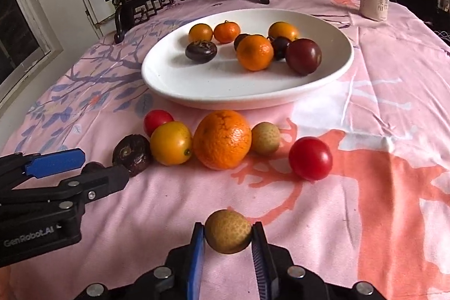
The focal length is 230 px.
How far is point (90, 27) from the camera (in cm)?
104.7
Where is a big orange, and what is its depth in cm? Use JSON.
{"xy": [222, 139], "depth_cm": 15.3}
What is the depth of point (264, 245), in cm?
9.4
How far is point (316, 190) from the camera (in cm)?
15.4
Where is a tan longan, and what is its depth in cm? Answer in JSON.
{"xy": [229, 236], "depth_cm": 10.9}
